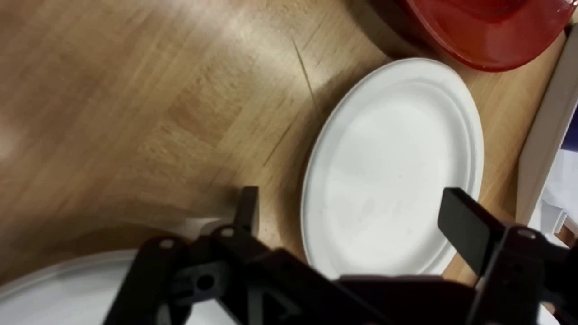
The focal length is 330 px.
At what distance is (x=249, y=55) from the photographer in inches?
5.75

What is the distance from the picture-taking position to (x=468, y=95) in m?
0.207

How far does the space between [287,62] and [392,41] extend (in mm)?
71

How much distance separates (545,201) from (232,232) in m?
0.327

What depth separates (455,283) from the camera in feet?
0.305

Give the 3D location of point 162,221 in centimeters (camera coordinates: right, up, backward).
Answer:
(-5.3, -2.5, -14.0)

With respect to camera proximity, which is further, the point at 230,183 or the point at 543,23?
the point at 543,23

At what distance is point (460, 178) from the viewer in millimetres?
230

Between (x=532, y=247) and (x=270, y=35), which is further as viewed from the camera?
(x=270, y=35)

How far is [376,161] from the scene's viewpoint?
0.195 metres

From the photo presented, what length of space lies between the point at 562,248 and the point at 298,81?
0.403 ft

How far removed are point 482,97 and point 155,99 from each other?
227 millimetres

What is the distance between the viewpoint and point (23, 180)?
0.113 meters

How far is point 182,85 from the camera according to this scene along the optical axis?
134 millimetres

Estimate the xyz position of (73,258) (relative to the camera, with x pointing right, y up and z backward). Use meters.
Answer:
(-0.081, -0.036, -0.125)

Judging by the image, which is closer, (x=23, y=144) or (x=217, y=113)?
(x=23, y=144)

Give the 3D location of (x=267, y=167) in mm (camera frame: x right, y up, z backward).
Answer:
(-10, -3, -161)

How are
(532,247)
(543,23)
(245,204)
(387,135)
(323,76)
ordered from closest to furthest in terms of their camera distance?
(532,247)
(245,204)
(323,76)
(387,135)
(543,23)

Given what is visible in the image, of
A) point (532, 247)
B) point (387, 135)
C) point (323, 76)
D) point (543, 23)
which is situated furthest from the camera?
point (543, 23)

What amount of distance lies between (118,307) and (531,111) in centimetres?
33.4

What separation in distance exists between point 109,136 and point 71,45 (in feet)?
0.107

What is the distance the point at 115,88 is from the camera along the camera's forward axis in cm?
12.2

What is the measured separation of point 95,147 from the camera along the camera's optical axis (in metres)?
0.122
